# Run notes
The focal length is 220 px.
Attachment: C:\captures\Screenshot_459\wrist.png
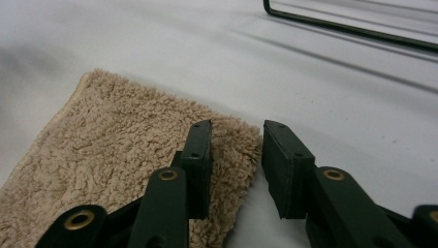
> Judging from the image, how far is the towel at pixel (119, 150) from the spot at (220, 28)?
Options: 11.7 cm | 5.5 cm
11.7 cm
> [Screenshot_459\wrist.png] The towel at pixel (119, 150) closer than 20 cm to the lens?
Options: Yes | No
Yes
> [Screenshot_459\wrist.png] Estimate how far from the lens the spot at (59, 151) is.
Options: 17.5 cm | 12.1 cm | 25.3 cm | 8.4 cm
12.1 cm
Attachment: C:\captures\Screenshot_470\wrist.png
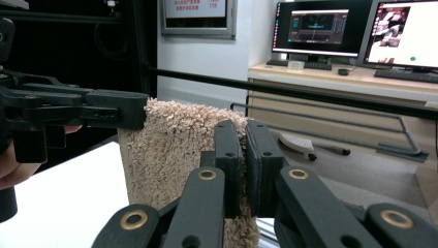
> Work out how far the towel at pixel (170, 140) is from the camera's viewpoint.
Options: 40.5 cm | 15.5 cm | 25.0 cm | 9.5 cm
15.5 cm
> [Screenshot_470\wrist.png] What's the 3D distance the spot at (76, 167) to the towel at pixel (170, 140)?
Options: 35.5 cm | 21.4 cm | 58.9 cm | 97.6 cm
58.9 cm
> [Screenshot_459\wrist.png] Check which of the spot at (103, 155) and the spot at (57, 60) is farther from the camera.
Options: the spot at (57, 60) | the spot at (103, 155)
the spot at (57, 60)
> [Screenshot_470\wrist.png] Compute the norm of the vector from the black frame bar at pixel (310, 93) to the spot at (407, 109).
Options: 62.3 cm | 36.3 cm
36.3 cm
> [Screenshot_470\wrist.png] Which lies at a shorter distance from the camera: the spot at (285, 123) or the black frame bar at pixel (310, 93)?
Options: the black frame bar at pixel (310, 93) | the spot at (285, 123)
the black frame bar at pixel (310, 93)
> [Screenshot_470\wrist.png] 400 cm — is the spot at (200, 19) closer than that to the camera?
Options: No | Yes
Yes
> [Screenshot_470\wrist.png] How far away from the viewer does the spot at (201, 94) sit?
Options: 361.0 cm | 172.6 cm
172.6 cm
